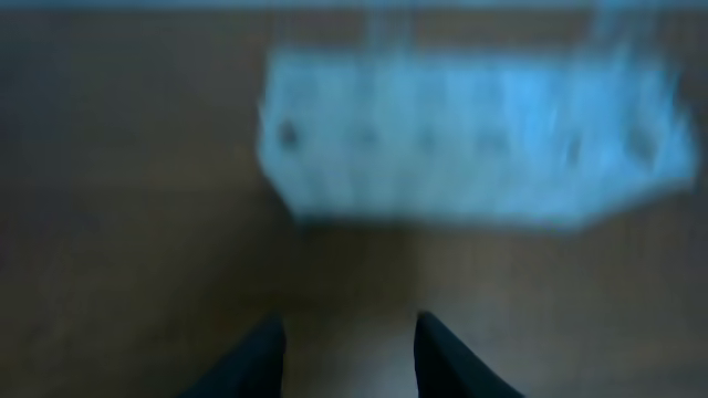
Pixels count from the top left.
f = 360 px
**Who is nearer to the camera, point (580, 88) or point (84, 53)?**
Point (580, 88)

**is the camera less than 10 in away from point (398, 338)**
Yes

**So how far away from us is point (529, 81) in this picture, in inches?**
7 in

**Which lies at the greater depth: point (329, 65) or point (693, 171)?**
Point (693, 171)

